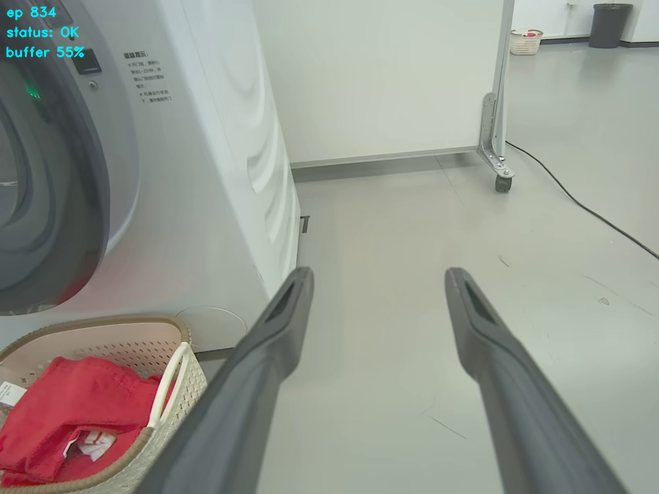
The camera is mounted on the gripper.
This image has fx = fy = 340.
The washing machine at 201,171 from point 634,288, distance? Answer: Approx. 74.5 centimetres.
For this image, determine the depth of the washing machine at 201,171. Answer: Approx. 37.8 centimetres.
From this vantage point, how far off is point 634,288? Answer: Approx. 55.7 centimetres.
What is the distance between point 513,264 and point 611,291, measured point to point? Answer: Approx. 18.0 centimetres.
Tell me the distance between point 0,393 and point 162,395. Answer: Approx. 25.4 centimetres.
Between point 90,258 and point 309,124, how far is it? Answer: Approx. 72.4 centimetres.
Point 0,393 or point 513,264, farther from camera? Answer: Point 513,264.
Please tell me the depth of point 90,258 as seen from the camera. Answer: Approx. 35.2 centimetres.
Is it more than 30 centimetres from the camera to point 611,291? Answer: Yes.
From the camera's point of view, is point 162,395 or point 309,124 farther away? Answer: Point 309,124.
